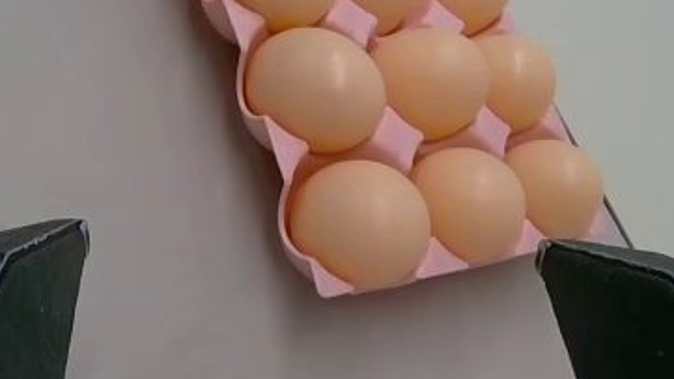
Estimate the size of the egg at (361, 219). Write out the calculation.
True size ≈ 4.0 cm
Edge pixels: (306, 180), (418, 260)
Size in the image = sqrt((418 - 306)^2 + (260 - 180)^2) = 138 px
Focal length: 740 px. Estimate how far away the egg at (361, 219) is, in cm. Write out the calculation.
Distance = focal length * true size / size in the image = 740 * 4.0 / 138 = 21.4 cm
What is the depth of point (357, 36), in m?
0.250
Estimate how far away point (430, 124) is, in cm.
24.8
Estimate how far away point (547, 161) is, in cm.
25.9
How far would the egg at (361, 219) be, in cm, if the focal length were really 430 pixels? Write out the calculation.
Distance = focal length * true size / size in the image = 430 * 4.0 / 138 = 12.5 cm
